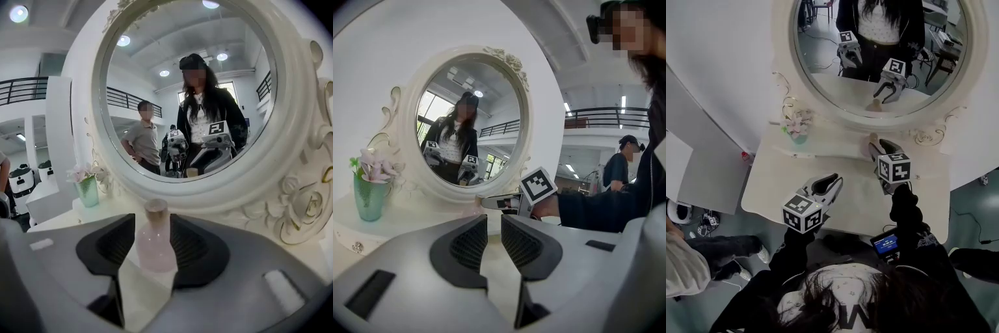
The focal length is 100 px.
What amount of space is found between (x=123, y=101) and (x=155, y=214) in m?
4.148

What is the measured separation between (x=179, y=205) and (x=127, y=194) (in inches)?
6.45

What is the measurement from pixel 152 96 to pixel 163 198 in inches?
209.36

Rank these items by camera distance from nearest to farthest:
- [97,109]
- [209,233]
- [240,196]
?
1. [209,233]
2. [240,196]
3. [97,109]

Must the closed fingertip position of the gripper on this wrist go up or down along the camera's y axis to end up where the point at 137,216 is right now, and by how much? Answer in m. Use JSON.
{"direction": "down", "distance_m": 0.079}

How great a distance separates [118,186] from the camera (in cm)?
27.0

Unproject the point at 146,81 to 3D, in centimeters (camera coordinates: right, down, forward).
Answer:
(-78.7, -400.1, 363.9)

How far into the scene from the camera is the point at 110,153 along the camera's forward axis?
24.6 cm

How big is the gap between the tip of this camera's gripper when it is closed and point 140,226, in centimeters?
14.2

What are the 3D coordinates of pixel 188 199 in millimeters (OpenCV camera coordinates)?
(35, 51, 150)

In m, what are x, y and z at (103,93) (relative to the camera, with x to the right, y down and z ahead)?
(-0.213, -0.260, 0.250)

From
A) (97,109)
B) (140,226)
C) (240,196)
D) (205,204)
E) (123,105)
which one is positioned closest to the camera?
(240,196)

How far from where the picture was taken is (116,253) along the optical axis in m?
0.058

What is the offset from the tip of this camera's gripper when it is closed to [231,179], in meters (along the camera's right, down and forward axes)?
(0.110, -0.035, 0.015)

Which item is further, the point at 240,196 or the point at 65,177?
the point at 65,177

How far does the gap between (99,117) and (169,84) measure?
17.016 ft

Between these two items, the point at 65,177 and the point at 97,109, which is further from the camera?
the point at 65,177

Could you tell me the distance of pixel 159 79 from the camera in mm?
3954

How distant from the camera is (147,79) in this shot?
3.630 metres

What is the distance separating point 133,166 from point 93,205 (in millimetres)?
203

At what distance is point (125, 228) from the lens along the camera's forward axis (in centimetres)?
7.7

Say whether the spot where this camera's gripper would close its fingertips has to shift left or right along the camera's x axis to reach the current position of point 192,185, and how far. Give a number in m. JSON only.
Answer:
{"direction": "right", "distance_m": 0.067}

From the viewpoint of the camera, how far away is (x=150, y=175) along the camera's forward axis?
22.6 centimetres

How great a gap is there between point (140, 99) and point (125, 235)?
4707 millimetres

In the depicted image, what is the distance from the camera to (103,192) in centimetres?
32.1

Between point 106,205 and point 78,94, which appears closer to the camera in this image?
point 106,205

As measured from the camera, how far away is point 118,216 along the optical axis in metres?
0.086
